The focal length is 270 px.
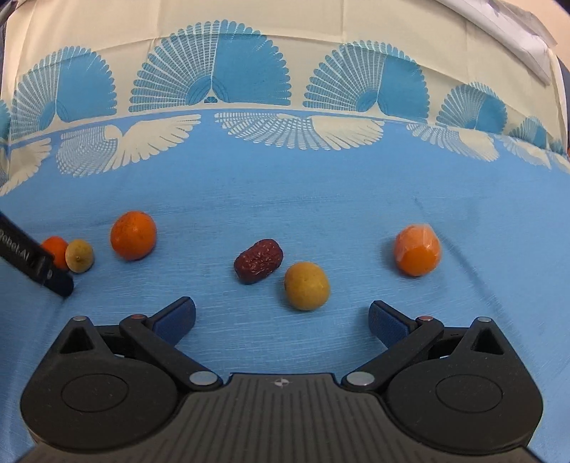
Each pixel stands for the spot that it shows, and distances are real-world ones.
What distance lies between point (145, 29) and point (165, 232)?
38.8 cm

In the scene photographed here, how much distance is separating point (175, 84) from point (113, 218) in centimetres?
28.5

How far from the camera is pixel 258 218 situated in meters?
0.22

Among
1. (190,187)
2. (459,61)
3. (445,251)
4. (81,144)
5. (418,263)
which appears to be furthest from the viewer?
(459,61)

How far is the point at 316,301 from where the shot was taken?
0.470 feet

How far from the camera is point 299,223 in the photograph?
0.697 ft

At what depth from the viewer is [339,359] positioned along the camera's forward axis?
12.8cm

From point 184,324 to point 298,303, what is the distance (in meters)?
0.06

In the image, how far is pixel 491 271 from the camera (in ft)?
0.56

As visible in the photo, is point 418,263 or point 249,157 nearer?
point 418,263

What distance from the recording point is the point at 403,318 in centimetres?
9.9

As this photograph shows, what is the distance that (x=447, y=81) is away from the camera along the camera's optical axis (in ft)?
1.39

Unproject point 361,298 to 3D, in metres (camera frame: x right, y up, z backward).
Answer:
(0.048, -0.037, -0.158)

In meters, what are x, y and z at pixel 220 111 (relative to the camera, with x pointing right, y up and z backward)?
(-0.105, 0.214, -0.402)

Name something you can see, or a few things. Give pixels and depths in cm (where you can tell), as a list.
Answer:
- blue cloth (285,199): 23.7 cm
- grey sheet (516,21)

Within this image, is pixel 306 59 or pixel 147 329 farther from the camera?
pixel 306 59

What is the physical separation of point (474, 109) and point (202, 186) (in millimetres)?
637

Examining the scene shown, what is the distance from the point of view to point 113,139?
35.0 cm
